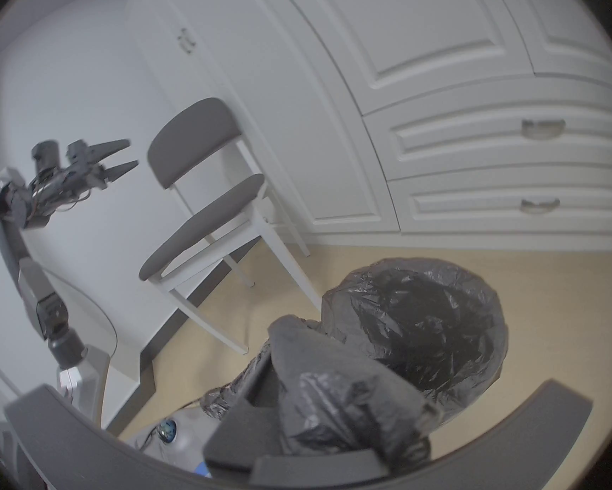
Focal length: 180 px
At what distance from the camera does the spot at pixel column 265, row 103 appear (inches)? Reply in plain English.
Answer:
Measured from the camera, the spot at pixel column 265, row 103 is 18.6 inches away.
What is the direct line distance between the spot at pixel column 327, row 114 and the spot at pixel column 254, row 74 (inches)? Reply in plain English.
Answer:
The distance separating the spot at pixel column 327, row 114 and the spot at pixel column 254, row 74 is roughly 10.4 inches.
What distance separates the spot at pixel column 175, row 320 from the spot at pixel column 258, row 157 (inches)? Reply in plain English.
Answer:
A string stretched from the spot at pixel column 175, row 320 to the spot at pixel column 258, row 157 would measure 39.6 inches.
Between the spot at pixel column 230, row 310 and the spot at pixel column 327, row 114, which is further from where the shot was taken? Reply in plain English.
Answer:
Of the spot at pixel column 327, row 114 and the spot at pixel column 230, row 310, the one farther from the camera is the spot at pixel column 230, row 310.
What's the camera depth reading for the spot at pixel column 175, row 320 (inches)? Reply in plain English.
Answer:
In camera coordinates, the spot at pixel column 175, row 320 has a depth of 35.0 inches.
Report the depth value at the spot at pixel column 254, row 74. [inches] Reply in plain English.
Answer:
The distance from the camera to the spot at pixel column 254, row 74 is 16.0 inches.
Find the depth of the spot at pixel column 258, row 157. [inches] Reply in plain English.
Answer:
The photo places the spot at pixel column 258, row 157 at a depth of 26.2 inches.
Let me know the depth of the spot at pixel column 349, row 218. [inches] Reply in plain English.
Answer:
The depth at the spot at pixel column 349, row 218 is 25.6 inches.
